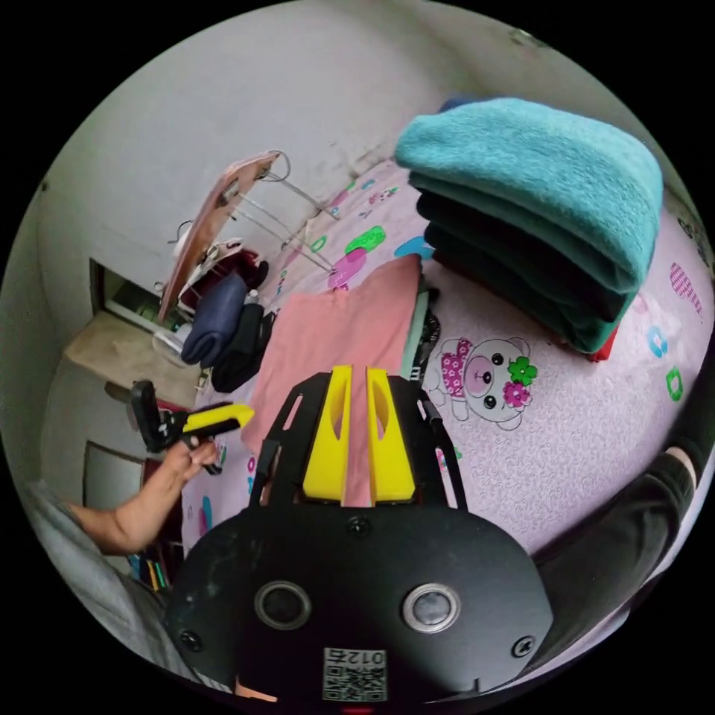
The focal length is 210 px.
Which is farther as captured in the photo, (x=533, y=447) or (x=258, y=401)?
(x=258, y=401)

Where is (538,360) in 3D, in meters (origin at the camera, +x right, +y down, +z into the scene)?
(0.259, -0.005, 0.230)

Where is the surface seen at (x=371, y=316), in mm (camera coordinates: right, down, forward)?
(28, -85, 362)

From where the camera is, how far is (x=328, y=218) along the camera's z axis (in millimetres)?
1007

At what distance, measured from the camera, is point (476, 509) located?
21.0 cm

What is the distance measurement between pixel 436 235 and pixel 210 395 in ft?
4.300

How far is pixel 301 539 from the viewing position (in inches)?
1.62

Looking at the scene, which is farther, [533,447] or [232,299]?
[232,299]

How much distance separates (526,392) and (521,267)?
163mm

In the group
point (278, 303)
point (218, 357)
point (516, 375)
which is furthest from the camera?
point (278, 303)

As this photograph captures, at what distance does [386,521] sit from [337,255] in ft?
2.645

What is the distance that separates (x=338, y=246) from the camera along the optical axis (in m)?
0.743

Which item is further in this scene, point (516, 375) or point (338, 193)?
point (338, 193)

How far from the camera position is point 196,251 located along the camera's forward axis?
2.079 feet

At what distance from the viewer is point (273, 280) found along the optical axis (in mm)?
1095

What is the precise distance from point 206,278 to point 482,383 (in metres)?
1.483

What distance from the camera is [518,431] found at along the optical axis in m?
0.218

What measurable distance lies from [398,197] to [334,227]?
360 millimetres

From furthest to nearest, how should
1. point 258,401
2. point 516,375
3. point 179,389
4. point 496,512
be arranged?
1. point 179,389
2. point 258,401
3. point 516,375
4. point 496,512

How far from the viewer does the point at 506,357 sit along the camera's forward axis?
26.2 cm

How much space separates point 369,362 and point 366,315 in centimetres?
9.7

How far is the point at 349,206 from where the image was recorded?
2.931 ft

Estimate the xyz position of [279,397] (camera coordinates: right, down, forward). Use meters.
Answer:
(-0.164, 0.072, 0.435)
